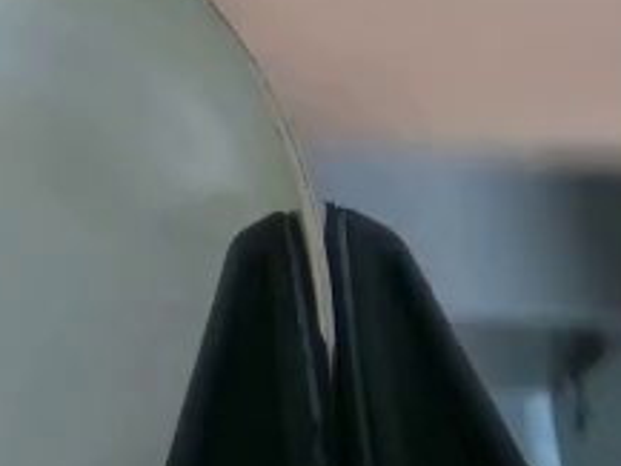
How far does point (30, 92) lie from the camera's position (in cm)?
16.2

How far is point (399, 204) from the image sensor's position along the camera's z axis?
56.8 centimetres

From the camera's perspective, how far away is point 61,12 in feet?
0.52

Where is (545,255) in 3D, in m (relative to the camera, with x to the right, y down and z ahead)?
(0.133, 0.013, 0.546)

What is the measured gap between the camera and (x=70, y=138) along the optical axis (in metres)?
0.16

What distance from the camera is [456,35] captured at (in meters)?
0.22

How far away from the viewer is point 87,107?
0.16m

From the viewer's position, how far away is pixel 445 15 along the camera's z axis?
219 millimetres

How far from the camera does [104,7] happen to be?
0.15 metres

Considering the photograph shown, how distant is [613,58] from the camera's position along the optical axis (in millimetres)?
214
